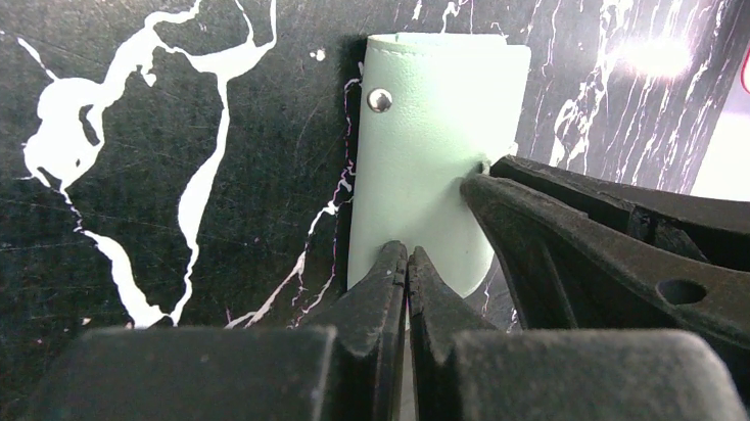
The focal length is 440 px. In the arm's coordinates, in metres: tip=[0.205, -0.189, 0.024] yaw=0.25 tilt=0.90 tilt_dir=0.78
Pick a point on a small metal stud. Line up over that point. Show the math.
Small metal stud: at (379, 99)
Where the gripper would land: (379, 239)
Error right in the image ≈ -0.005 m
Error up in the image ≈ 0.053 m
Image right, in the arm's axes = (cos(yaw), sin(yaw)) = (cos(0.25), sin(0.25)) = (0.969, 0.247)
Image up, in the arm's axes = (-sin(yaw), cos(yaw)) = (-0.247, 0.969)
Move = error right × image right + error up × image up = -0.005 × (0.969, 0.247) + 0.053 × (-0.247, 0.969) = (-0.018, 0.050) m
Goal = tip + move = (0.205, -0.189) + (-0.018, 0.050) = (0.187, -0.139) m
Distance to move = √((-0.018)² + 0.050²) = 0.053 m
Already lined up (within 0.02 m)? 0.053 ≥ 0.02, so no
